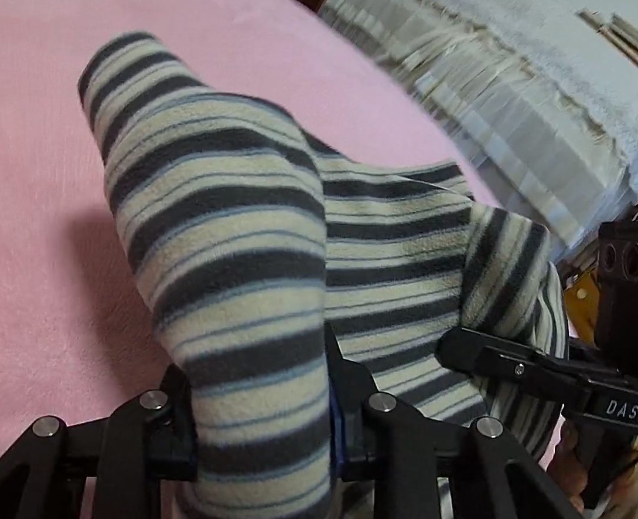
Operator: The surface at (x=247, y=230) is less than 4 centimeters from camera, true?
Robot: nope
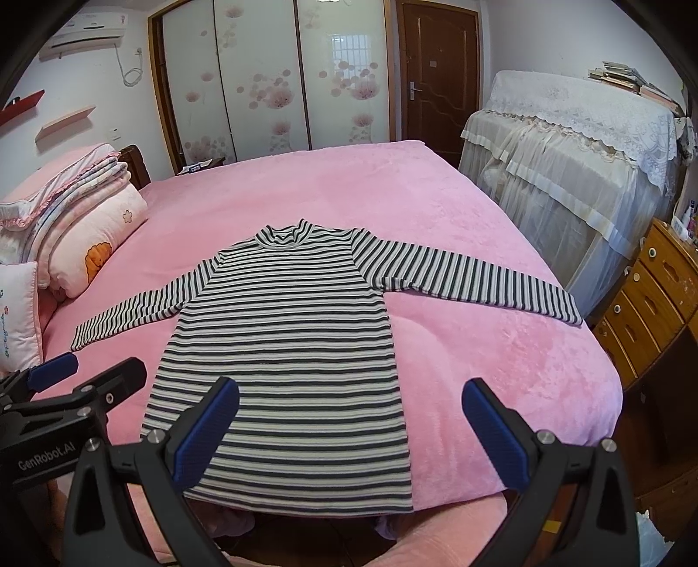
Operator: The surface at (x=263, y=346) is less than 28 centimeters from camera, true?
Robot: nope
